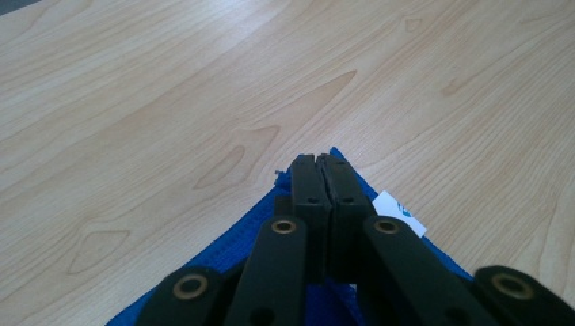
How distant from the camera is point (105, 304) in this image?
0.133 meters

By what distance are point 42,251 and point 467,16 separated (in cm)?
32.9

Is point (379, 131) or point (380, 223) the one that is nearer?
point (380, 223)

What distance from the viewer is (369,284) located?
0.230ft

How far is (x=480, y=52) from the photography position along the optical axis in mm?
225

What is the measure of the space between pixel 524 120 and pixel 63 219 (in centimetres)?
28.6

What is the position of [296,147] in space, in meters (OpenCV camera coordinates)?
(0.005, -0.009, 0.176)

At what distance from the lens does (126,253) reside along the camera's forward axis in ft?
0.470

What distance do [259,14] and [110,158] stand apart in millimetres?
147

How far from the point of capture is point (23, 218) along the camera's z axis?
146 mm

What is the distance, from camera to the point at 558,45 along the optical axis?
0.236 meters

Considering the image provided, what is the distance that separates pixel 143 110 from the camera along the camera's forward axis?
179 millimetres

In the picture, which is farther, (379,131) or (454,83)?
(454,83)

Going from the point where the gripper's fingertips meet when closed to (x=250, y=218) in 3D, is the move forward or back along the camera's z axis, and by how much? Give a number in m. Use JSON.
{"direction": "forward", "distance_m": 0.031}

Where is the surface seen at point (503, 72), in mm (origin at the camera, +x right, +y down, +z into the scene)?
(161, -67, 218)

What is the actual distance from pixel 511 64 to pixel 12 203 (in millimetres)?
334

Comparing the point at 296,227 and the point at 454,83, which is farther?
the point at 454,83

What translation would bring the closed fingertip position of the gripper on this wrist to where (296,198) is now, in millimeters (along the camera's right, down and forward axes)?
(-7, 2, -33)

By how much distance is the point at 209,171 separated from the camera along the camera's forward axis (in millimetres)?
165

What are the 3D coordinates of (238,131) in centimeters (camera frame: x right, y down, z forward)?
(-3.0, -1.9, 17.7)

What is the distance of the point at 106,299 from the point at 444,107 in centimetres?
22.3

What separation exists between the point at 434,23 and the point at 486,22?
0.047 m

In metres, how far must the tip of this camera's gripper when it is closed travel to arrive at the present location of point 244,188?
0.060

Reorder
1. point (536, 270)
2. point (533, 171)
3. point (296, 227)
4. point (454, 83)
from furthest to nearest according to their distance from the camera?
1. point (454, 83)
2. point (533, 171)
3. point (536, 270)
4. point (296, 227)

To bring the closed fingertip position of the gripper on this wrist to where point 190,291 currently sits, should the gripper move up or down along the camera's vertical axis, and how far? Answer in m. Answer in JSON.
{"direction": "down", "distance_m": 0.017}

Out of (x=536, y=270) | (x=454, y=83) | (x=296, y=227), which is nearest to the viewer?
(x=296, y=227)

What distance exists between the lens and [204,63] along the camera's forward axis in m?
0.198
